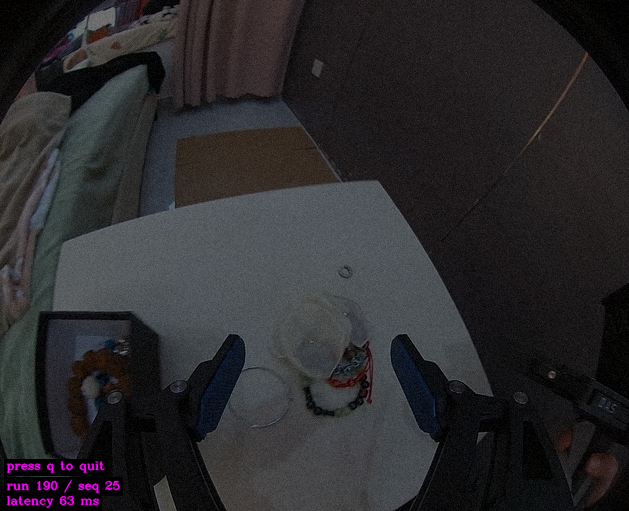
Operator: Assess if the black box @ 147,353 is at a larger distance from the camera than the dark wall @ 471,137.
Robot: nope
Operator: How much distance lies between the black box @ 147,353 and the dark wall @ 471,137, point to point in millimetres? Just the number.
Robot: 706
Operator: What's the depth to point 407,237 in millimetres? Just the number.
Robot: 286
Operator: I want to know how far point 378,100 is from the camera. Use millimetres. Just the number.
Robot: 664
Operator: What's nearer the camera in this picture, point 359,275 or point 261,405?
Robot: point 261,405
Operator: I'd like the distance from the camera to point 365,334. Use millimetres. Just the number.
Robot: 213
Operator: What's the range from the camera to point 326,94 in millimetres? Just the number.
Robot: 906
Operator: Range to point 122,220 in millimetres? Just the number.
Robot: 437
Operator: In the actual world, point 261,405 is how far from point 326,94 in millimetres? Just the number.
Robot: 1198
